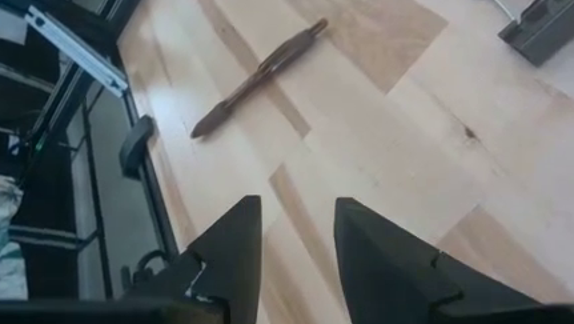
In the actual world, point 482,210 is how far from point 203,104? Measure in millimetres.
about 238 mm
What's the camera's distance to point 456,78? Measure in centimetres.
about 20.3 cm
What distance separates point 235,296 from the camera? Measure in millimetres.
about 63 mm
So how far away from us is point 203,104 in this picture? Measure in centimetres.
about 35.4 cm
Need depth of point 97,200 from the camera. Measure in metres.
about 2.415 m
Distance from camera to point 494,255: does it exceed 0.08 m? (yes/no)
yes
